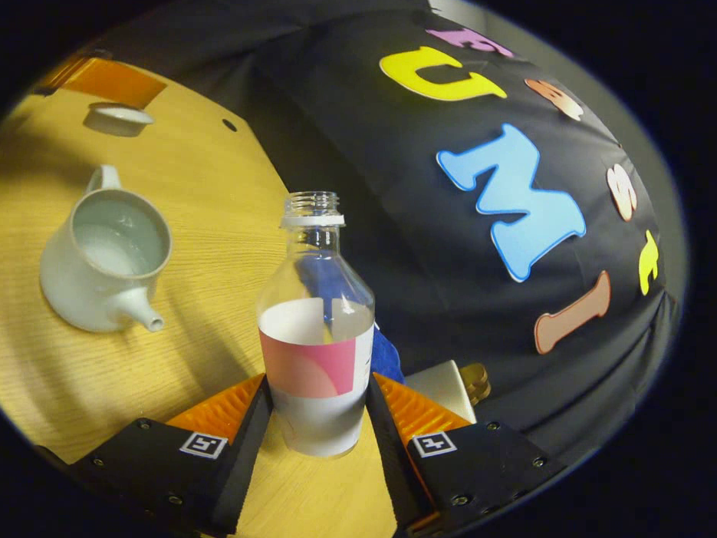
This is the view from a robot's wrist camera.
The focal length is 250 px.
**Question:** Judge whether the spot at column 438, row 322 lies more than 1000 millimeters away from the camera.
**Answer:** no

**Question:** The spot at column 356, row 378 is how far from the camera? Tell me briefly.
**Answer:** 107 millimeters from the camera.

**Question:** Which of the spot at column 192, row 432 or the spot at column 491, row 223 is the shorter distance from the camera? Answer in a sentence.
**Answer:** The spot at column 192, row 432 is closest.

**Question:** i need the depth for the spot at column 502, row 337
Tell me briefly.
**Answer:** Approximately 490 millimeters.

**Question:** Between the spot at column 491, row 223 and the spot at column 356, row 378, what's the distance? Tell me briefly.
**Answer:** Roughly 509 millimeters in a straight line.

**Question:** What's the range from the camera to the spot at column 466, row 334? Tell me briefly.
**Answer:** Roughly 512 millimeters from the viewpoint.

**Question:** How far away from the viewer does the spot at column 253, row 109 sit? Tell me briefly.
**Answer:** About 502 millimeters from the camera.

